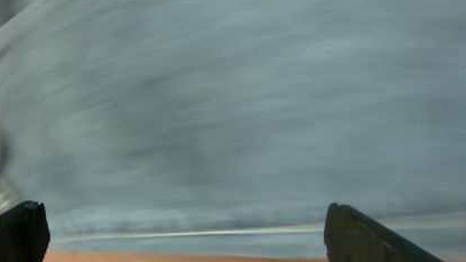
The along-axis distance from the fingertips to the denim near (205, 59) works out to 141 mm.
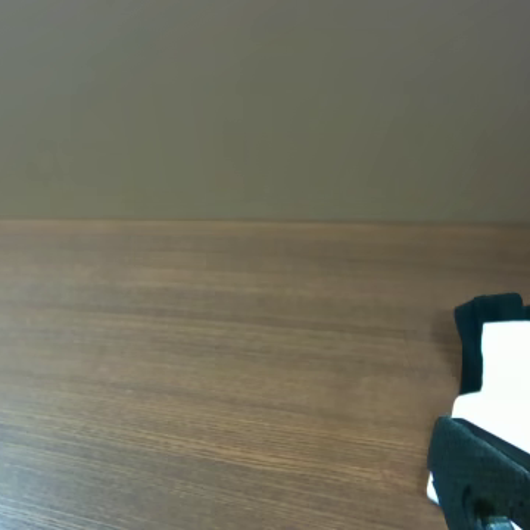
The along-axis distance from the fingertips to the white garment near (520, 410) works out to 150 mm.
